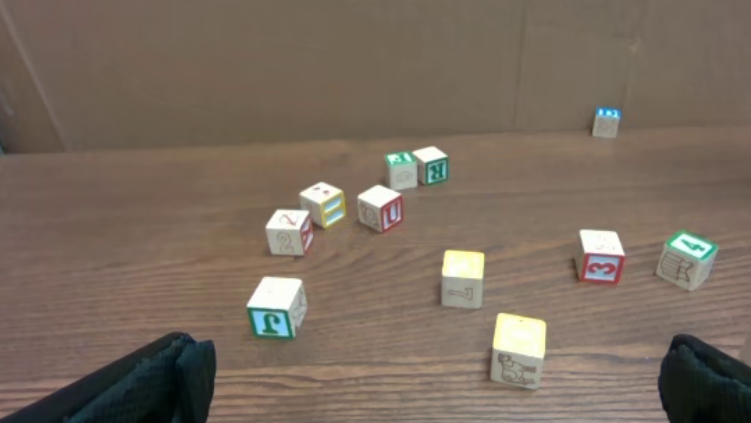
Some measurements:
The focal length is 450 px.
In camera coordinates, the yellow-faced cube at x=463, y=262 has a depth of 33.6 cm.
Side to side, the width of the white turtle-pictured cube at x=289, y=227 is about 3.8 cm.
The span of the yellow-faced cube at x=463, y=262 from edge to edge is 2.9 cm.
